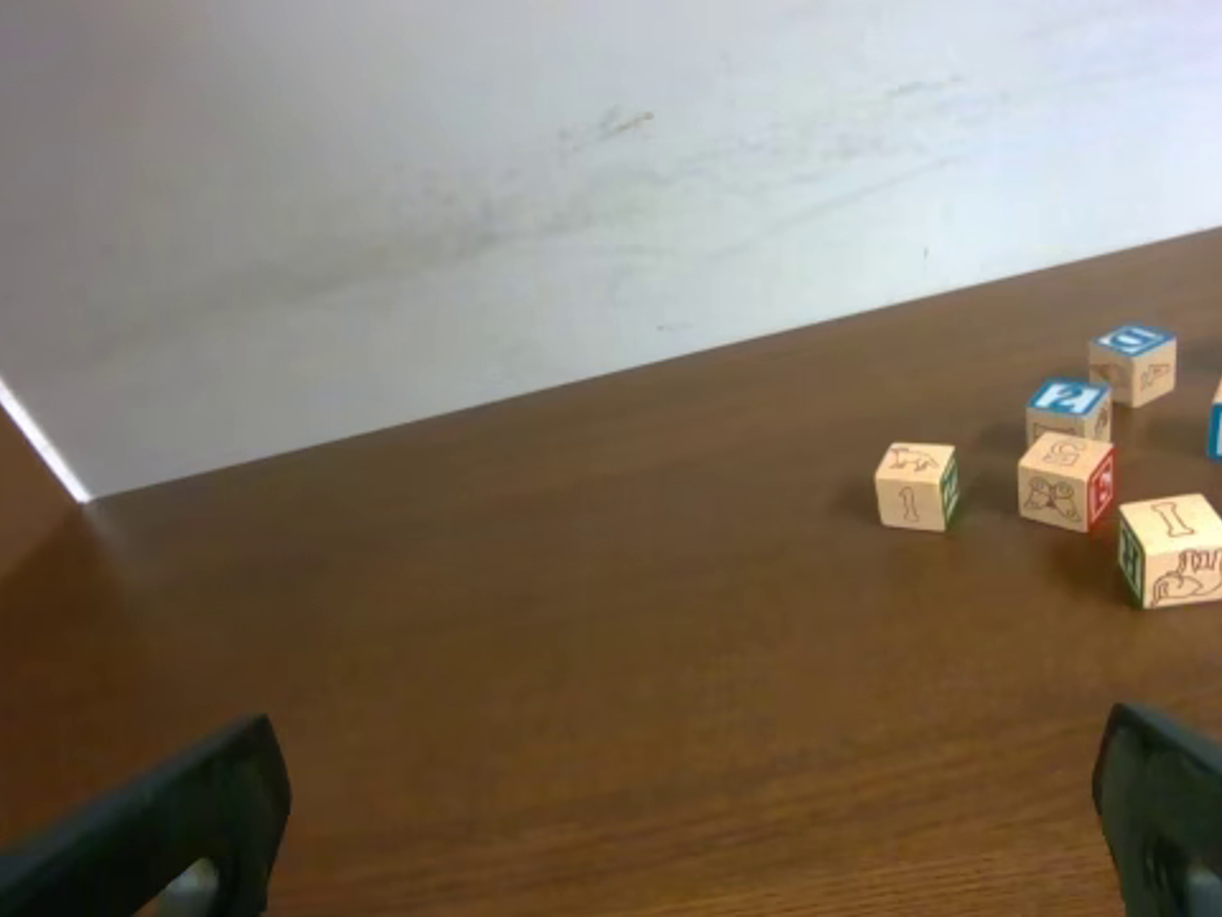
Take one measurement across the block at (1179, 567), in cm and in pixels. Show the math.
Real size ≈ 4.0 cm
Opposite edges: (1170, 499), (1184, 605)
Size in pixels = sqrt((1184 - 1170)^2 + (605 - 499)^2) = 107 px
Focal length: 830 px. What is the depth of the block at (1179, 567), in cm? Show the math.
Depth = focal length * real size / size in pixels = 830 * 4.0 / 107 = 31.0 cm
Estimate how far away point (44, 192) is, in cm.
55.5
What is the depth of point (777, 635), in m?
0.35
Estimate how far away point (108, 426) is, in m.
0.65
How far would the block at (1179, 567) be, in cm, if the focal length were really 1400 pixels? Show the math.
Depth = focal length * real size / size in pixels = 1400 * 4.0 / 107 = 52.3 cm
